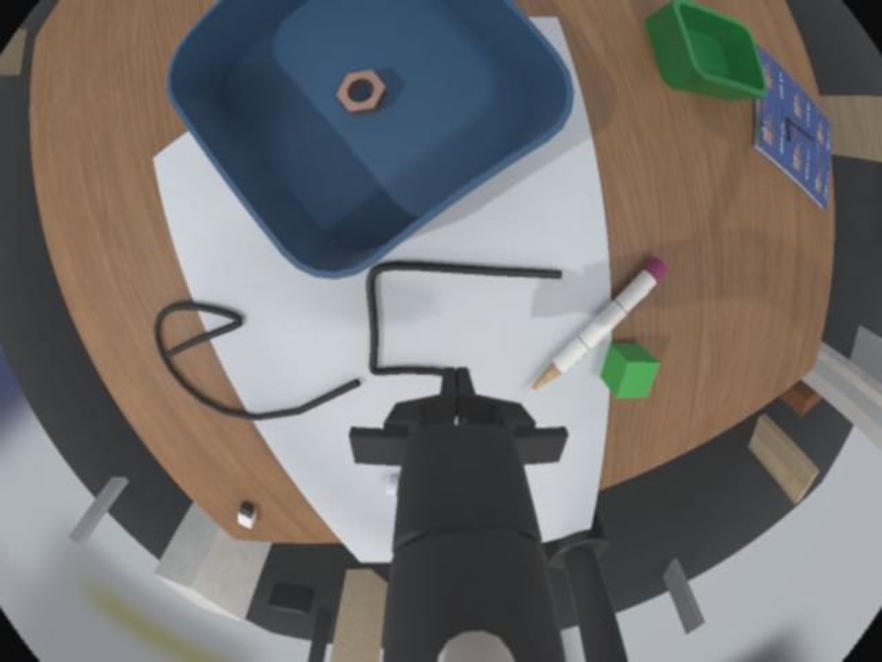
<question>Sighting down the gripper, is the bin at (386, 157) within 2 inches of that line? True or false?</question>
<answer>false</answer>
<question>Sighting down the gripper, is the marker at (602, 323) within 1.9 inches of that line? True or false?</question>
<answer>false</answer>
<question>Is the separation between the nut and the tool tip below 4 inches? True or false?</question>
<answer>false</answer>
<question>how much further does the gripper need to advance to be level with the bin at (386, 157)
In inches, please. Number only.</question>
<answer>2.9</answer>
<question>Work out how far the gripper fingertips are from the plug. In inches, please. Number only.</question>
<answer>14.6</answer>
<question>Q: in the tool frame, how should the end effector translate to align with pixel (411, 255), in inches? Number only. Positive means left and up.</question>
<answer>+1.0, +1.9</answer>
<question>Looking at the image, how far left or right of the fingertips is the cube, in inches? Number only. Positive means left.</question>
<answer>-5.1</answer>
